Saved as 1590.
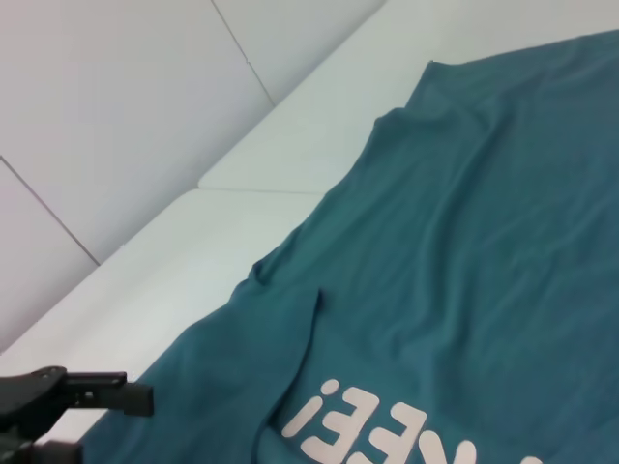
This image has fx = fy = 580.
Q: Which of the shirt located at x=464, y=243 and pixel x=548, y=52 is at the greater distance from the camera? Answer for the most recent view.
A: Looks like pixel x=548, y=52.
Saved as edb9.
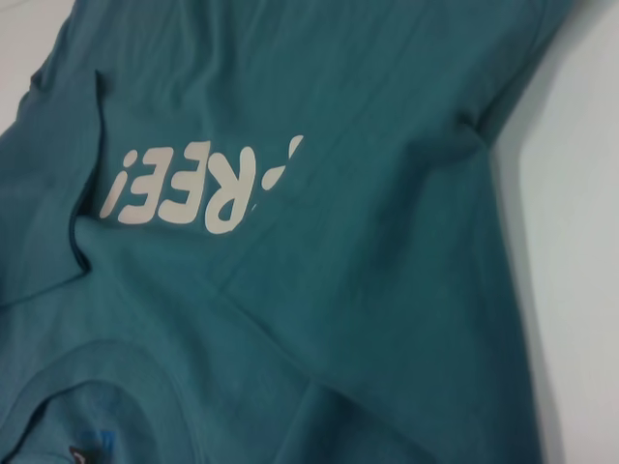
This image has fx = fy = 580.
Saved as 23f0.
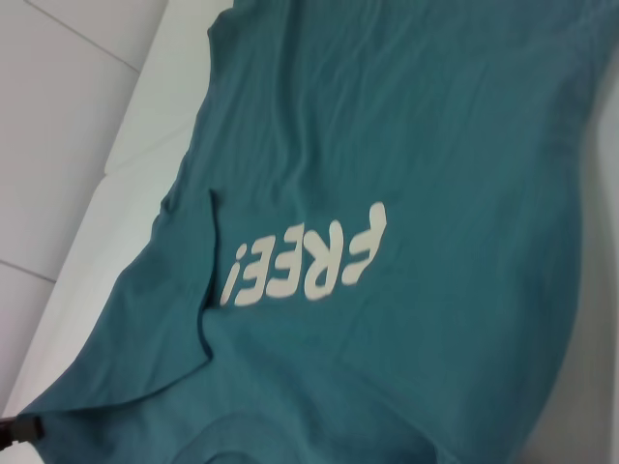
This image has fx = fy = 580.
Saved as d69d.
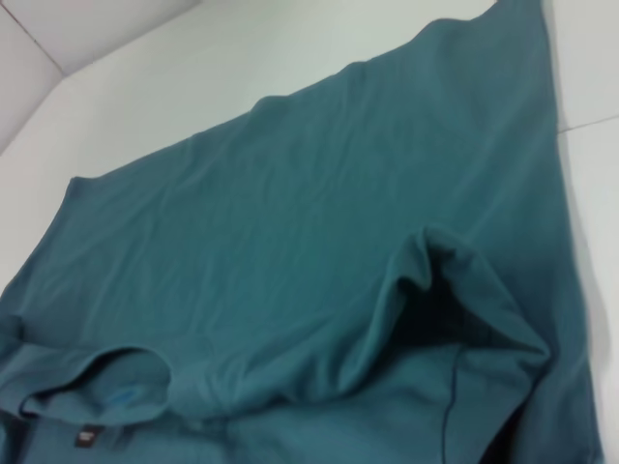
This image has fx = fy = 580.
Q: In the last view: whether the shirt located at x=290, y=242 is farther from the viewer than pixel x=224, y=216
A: No.
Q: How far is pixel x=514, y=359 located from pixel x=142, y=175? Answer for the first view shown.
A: approx 681 mm
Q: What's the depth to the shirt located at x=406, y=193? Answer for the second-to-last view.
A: The shirt located at x=406, y=193 sits about 333 mm away.
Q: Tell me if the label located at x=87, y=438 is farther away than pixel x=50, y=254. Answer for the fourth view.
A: No.
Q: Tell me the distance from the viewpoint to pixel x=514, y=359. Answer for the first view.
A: 344 mm.
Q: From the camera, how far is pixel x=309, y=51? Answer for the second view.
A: Roughly 338 mm.
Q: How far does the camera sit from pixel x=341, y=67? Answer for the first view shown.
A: Its depth is about 951 mm.
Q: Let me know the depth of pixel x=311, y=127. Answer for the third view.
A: That's 456 mm.
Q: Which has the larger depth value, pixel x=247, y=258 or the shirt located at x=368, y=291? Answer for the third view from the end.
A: Probably pixel x=247, y=258.
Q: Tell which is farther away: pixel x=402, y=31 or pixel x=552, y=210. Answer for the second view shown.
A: Pixel x=402, y=31 is more distant.
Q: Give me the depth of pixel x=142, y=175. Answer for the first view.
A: Roughly 888 mm.
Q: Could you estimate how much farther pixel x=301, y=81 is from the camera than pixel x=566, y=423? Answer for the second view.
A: Pixel x=301, y=81 sits 130 mm further back.
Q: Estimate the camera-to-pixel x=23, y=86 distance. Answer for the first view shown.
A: The camera is 765 mm from pixel x=23, y=86.
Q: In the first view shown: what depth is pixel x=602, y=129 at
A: About 471 mm from the camera.
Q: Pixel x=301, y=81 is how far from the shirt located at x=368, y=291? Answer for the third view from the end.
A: Close to 144 mm.
